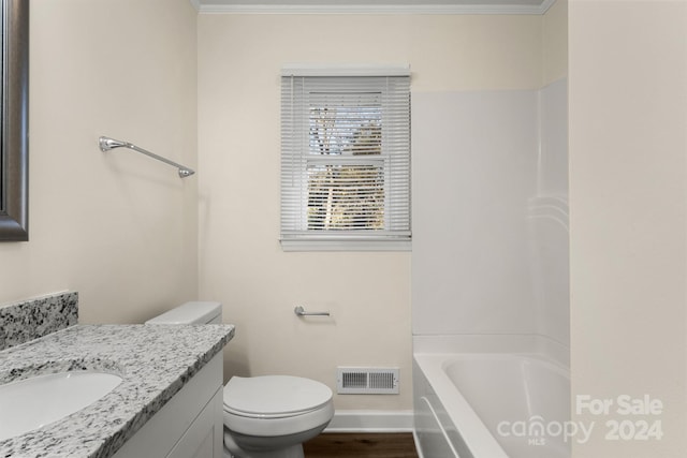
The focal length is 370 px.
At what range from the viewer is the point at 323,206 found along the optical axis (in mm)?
2182

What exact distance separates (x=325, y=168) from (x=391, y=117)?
1.63 feet

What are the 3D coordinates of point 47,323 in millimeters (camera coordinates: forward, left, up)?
(1042, 843, -269)

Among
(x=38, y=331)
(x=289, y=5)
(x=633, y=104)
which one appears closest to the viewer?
(x=633, y=104)

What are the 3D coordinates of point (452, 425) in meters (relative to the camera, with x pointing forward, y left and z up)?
(1.37, -0.41, -0.73)

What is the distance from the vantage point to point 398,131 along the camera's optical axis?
7.16 ft

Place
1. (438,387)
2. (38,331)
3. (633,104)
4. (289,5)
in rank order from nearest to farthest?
(633,104), (38,331), (438,387), (289,5)

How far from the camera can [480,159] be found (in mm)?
2170

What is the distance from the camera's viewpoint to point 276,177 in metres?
2.18

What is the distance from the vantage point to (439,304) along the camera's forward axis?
2172mm

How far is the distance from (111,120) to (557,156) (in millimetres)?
2159

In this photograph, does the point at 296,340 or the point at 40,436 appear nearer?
the point at 40,436

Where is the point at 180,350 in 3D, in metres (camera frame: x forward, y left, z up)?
(0.88, 0.39, -0.29)

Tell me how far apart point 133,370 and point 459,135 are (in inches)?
78.7

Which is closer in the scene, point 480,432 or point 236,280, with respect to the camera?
point 480,432

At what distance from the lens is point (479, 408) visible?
6.40 ft

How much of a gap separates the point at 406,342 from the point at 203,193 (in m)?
1.50

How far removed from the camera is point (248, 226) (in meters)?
2.18

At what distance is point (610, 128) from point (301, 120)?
1861mm

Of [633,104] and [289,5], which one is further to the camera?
[289,5]

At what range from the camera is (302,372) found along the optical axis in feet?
7.11

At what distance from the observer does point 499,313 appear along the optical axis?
7.10 feet

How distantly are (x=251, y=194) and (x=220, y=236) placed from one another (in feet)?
1.02
